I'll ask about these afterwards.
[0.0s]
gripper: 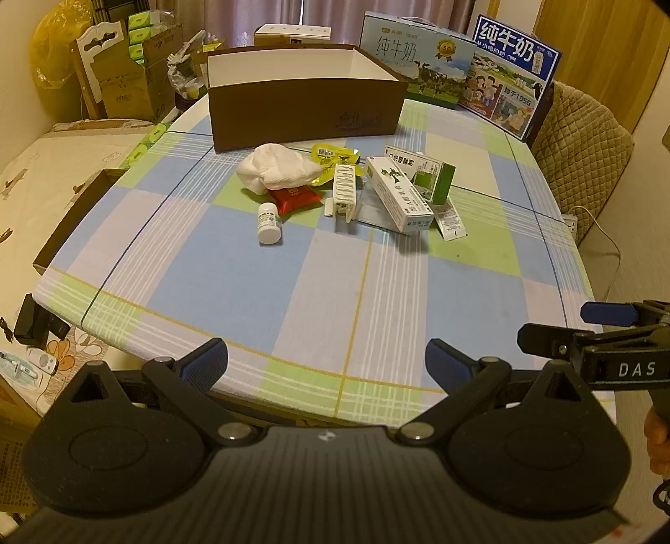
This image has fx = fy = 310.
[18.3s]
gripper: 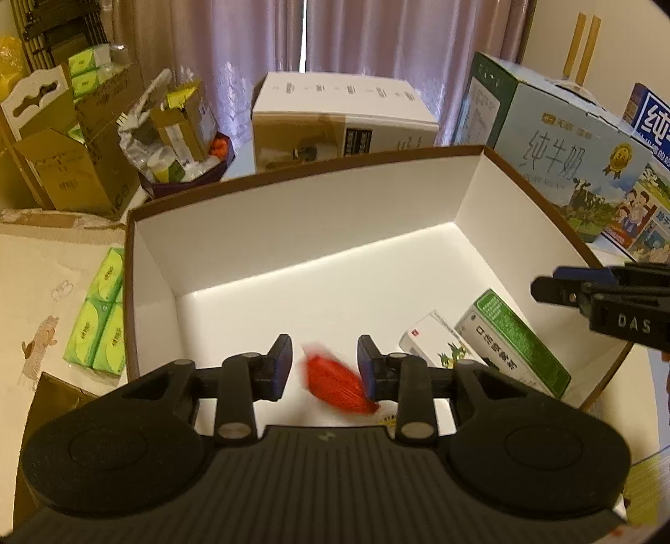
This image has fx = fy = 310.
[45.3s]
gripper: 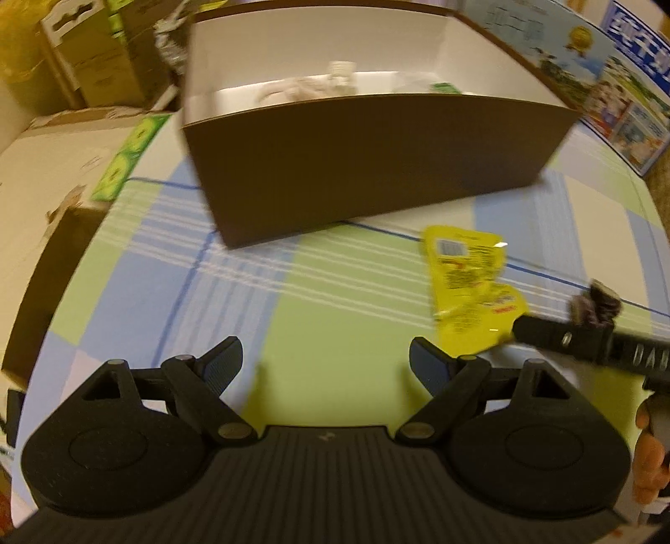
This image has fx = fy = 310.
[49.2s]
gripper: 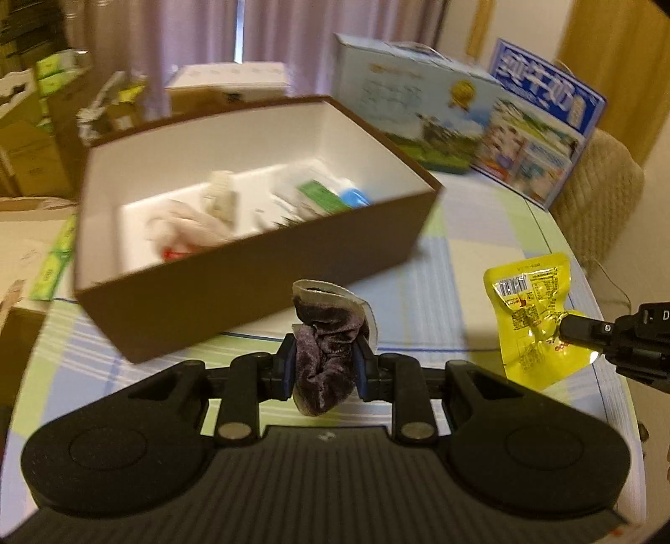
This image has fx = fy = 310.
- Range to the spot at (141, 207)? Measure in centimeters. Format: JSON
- {"value_cm": 37.6}
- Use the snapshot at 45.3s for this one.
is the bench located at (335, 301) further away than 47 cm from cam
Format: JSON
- {"value": false}
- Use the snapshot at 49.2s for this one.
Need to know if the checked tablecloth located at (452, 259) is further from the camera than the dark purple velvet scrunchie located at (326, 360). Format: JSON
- {"value": true}
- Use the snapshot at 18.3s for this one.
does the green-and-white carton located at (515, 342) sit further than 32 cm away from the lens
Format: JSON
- {"value": false}
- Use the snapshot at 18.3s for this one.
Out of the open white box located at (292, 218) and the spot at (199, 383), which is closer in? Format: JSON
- {"value": "spot at (199, 383)"}
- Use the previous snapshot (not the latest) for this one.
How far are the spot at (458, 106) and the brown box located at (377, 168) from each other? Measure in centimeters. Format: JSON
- {"value_cm": 7.1}
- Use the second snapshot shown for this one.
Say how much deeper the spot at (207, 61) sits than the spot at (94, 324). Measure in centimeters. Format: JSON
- {"value_cm": 62.7}
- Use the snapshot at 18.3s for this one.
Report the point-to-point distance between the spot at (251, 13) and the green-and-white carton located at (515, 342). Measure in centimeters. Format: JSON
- {"value_cm": 133.7}
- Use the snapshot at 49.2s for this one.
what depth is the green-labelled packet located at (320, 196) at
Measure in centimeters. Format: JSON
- {"value_cm": 34.8}
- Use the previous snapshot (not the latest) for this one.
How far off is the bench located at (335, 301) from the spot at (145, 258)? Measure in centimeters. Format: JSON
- {"value_cm": 16.1}
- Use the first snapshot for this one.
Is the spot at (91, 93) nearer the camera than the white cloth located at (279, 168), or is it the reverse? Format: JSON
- {"value": "white cloth located at (279, 168)"}
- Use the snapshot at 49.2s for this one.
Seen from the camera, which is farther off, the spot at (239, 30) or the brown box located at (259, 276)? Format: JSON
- {"value": "spot at (239, 30)"}
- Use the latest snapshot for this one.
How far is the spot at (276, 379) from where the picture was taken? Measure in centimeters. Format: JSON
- {"value_cm": 9.9}
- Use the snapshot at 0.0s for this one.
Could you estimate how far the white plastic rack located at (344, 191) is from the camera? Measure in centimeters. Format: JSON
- {"value_cm": 37.5}
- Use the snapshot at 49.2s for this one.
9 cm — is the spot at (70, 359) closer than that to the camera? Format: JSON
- {"value": false}
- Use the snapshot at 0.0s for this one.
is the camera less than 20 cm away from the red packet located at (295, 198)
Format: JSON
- {"value": false}
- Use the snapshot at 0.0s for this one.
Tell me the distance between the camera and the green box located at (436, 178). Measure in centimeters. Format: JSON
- {"value_cm": 36.3}
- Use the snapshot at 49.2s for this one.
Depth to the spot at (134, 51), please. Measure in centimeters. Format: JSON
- {"value_cm": 101.5}
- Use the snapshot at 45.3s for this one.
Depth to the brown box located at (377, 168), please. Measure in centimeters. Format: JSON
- {"value_cm": 20.5}
